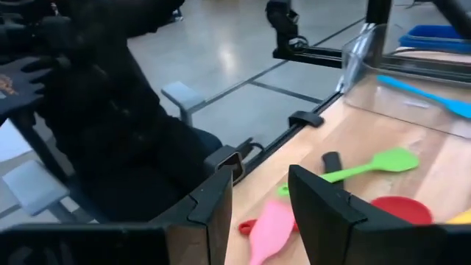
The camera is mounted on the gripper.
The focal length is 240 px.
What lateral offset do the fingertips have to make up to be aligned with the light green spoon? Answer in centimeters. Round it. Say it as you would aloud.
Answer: right: twenty-one centimetres
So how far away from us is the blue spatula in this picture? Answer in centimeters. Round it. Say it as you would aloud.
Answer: thirty-four centimetres
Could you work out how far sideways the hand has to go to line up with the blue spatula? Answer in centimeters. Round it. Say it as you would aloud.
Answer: right: thirty-one centimetres
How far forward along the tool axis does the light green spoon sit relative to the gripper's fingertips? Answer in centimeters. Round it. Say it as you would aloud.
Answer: nineteen centimetres
